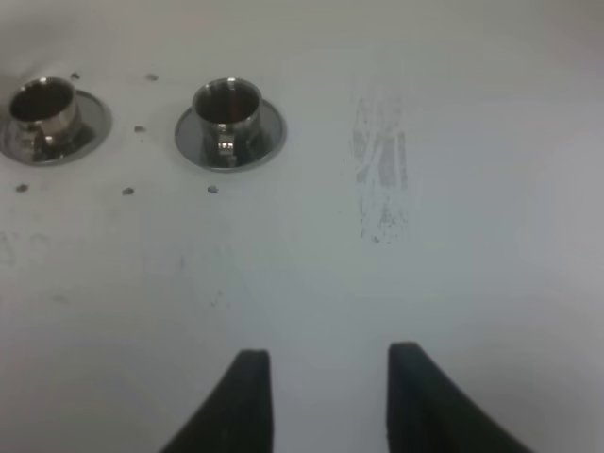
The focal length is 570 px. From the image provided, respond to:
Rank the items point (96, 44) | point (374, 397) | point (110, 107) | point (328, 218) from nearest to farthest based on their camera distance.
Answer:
point (374, 397) < point (328, 218) < point (110, 107) < point (96, 44)

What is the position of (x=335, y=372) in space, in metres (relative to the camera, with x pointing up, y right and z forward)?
(-0.092, 0.023, 0.370)

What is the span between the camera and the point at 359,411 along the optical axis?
353 millimetres

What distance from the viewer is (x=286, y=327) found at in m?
0.391

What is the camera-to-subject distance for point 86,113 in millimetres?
516

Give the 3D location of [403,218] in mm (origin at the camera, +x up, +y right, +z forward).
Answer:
(9, 81, 446)

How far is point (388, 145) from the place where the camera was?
0.496 meters

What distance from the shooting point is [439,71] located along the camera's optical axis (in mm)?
557

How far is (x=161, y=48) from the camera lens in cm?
59.2

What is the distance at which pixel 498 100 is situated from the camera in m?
0.528

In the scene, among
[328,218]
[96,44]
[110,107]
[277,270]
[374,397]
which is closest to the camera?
[374,397]

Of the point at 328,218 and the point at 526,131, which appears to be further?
the point at 526,131

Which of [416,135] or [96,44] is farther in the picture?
[96,44]

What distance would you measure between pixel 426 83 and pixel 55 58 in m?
0.374

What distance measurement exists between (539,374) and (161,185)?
31.6 centimetres

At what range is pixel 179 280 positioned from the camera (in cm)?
41.7

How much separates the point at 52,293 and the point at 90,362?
0.222ft

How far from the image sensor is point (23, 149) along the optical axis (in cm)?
48.8

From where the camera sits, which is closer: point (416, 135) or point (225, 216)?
point (225, 216)

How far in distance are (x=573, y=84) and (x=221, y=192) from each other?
0.345 meters

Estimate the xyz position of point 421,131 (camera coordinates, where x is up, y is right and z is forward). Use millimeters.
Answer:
(88, 108, 505)

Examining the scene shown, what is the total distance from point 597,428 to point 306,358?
181mm

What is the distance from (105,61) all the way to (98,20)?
0.078m
